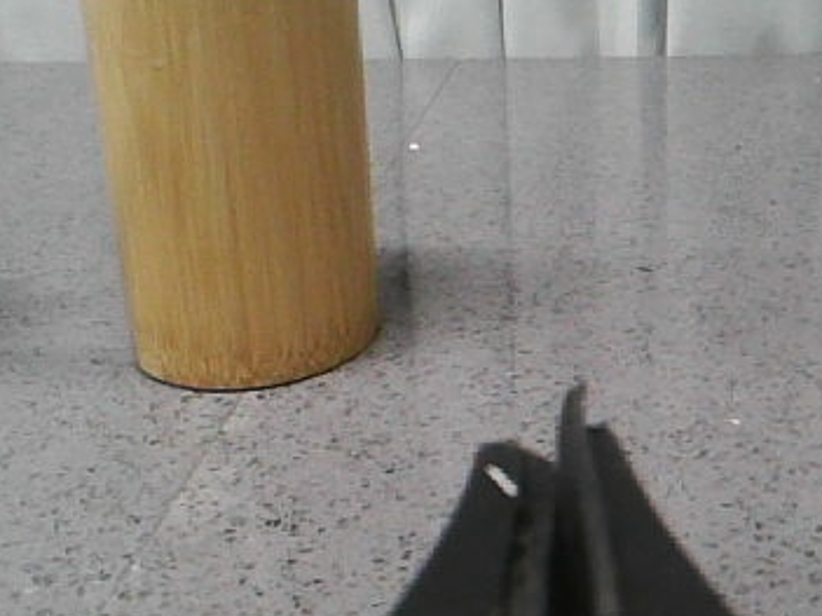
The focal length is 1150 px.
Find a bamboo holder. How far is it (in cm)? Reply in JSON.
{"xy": [221, 31], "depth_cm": 31.7}
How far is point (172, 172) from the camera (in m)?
0.331
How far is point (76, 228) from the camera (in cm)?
49.5
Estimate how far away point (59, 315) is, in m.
0.412
